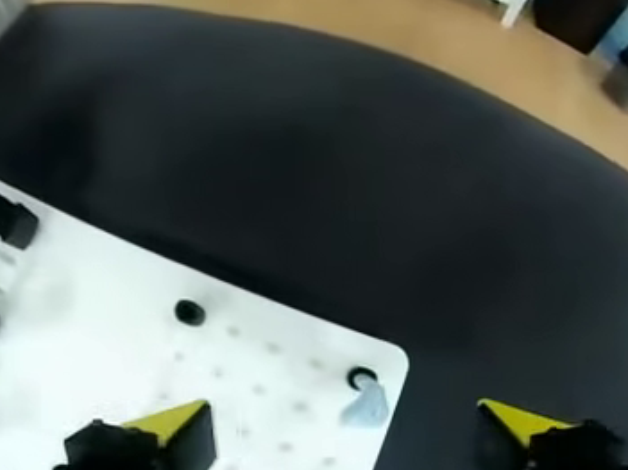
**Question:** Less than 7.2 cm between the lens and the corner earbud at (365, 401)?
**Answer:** No.

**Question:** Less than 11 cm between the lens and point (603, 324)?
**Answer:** No.

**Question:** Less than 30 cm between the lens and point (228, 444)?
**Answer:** Yes.

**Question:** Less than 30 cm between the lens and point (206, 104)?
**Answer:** Yes.

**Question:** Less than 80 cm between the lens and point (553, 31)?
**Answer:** No.

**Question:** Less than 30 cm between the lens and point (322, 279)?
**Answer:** Yes.

